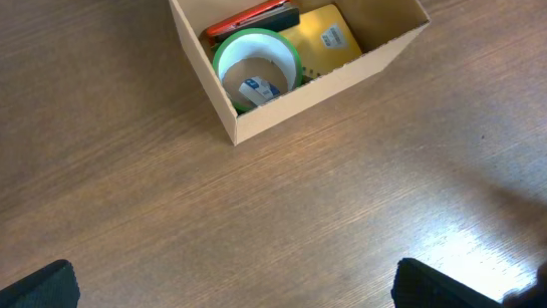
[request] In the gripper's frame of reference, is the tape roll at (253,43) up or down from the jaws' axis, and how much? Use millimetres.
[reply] The TCP, moving up or down in the gripper's frame to center on the tape roll at (253,43), needs to go 32 millimetres up.
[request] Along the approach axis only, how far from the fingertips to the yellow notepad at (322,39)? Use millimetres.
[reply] Close to 312 millimetres.
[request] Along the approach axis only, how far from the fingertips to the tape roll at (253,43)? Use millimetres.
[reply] Close to 293 millimetres.
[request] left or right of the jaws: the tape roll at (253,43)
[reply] Right!
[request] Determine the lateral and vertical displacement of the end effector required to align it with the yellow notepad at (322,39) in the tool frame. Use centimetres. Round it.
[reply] It's 9 centimetres to the right and 3 centimetres up.
